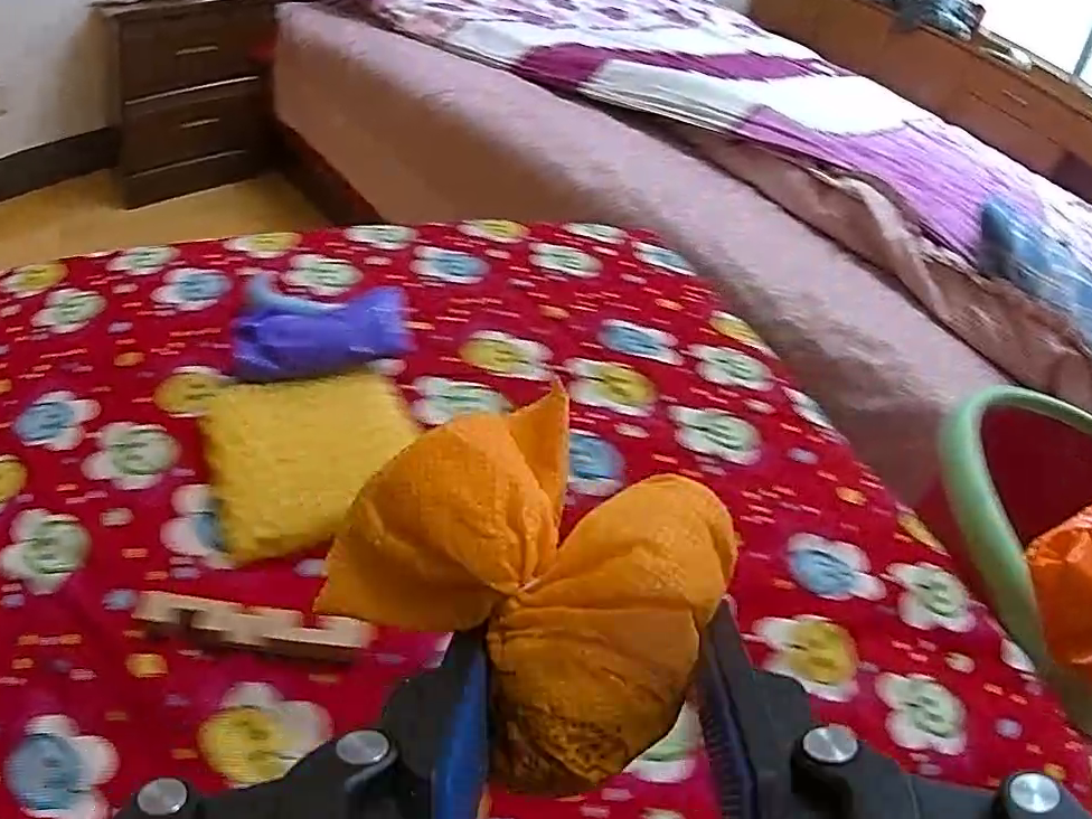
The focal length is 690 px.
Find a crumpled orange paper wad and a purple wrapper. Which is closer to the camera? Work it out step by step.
Crumpled orange paper wad: at (570, 585), depth ≈ 10.1 cm
Purple wrapper: at (319, 345), depth ≈ 26.8 cm
Comparison: 10.1 < 26.8
Closer: crumpled orange paper wad
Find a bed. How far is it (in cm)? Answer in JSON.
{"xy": [725, 151], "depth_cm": 93.4}
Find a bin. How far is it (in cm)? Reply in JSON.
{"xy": [986, 487], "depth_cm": 29.4}
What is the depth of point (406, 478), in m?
0.111
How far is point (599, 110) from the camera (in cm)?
103.3
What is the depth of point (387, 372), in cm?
30.1
